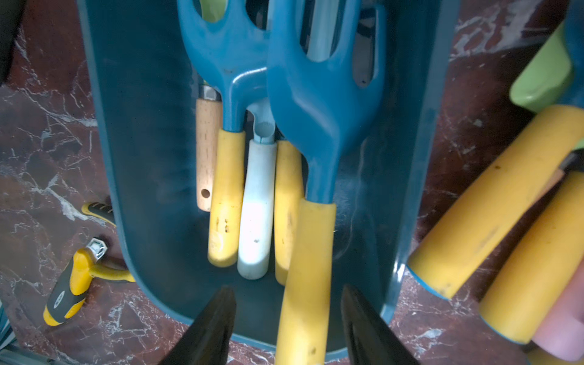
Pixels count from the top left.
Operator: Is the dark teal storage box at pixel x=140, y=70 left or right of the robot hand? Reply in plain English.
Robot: Left, judging by the image.
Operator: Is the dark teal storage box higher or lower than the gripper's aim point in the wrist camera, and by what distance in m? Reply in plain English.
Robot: Estimate: 0.087 m up.
